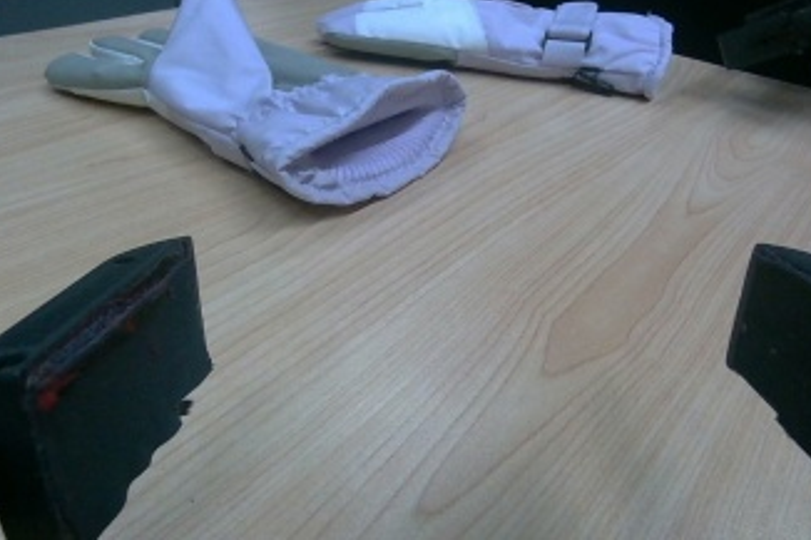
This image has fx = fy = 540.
Question: What is the depth value of the white-palmed glove at [575, 43]?
Answer: 355 millimetres

Question: The white-palmed glove at [575, 43]: how long?
Answer: 226 millimetres

